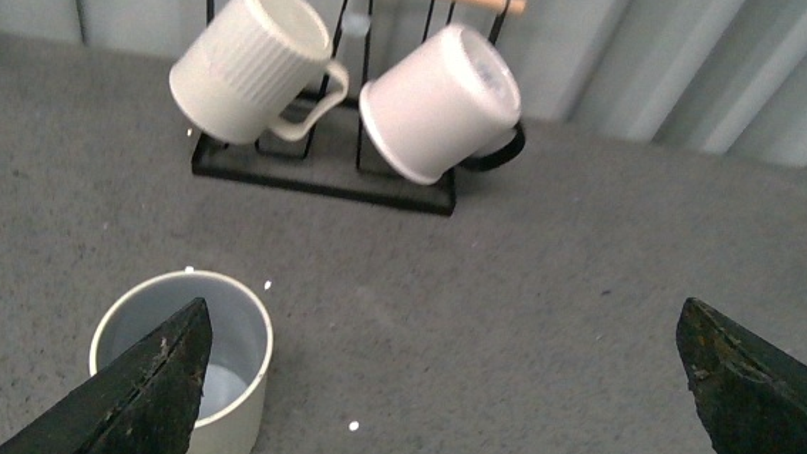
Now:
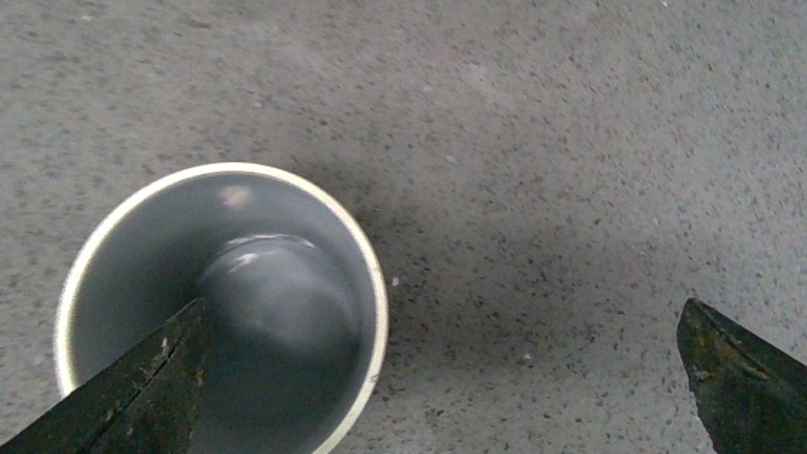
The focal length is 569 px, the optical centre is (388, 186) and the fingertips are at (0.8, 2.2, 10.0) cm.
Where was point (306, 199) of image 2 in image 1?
[245, 311]
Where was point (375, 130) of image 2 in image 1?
[282, 304]
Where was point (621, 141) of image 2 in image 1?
[444, 320]
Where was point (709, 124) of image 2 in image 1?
[501, 314]
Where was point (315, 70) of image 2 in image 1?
[248, 266]
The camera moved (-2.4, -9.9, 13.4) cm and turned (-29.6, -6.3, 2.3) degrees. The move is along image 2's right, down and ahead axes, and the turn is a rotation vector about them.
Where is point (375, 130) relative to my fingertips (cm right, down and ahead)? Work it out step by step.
In image 1: (282, 304)
Lens distortion: small
With the camera's turn undone = (282, 304) rotated by (29.6, 6.3, -2.3) degrees = (344, 6)
Disparity in y = 6 - 130 = -124 px
Pixels from centre = 6 - 186 = -180 px
Depth = (focal length * move down - pixels from centre * move ahead) / disparity = (569 * (-9.9) - (-180) * 13.4) / (-124) = (-5633.1 - (-2412)) / (-124) = -3221.1 / (-124) = 26.0 cm
Right of the camera = (x - centre x) * depth / focal length = (375 - 388) * 26.0 / 569 = -0.6 cm
Down from the camera = (y - centre y) * depth / focal length = (130 - 186) * 26.0 / 569 = -2.6 cm
Offset = (right, down, depth) - fingertips = (-0.6, -2.6, 26.0) - (0.8, 2.2, 10.0) = (-1.4, -4.8, 16.0) cm
Between the fingers? no
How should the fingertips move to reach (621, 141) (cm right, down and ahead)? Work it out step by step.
In image 1: (444, 320)
Lens distortion: small
With the camera's turn undone = (444, 320) rotated by (29.6, 6.3, -2.3) degrees = (510, 15)
Disparity in y = 15 - 141 = -126 px
Pixels from centre = 15 - 186 = -171 px
Depth = (focal length * move down - pixels from centre * move ahead) / disparity = (569 * (-9.9) - (-171) * 13.4) / (-126) = (-5633.1 - (-2291.4)) / (-126) = -3341.7 / (-126) = 26.5 cm
Right of the camera = (x - centre x) * depth / focal length = (621 - 388) * 26.5 / 569 = 10.9 cm
Down from the camera = (y - centre y) * depth / focal length = (141 - 186) * 26.5 / 569 = -2.1 cm
Offset = (right, down, depth) - fingertips = (10.9, -2.1, 26.5) - (0.8, 2.2, 10.0) = (10.1, -4.3, 16.5) cm
Between the fingers? no
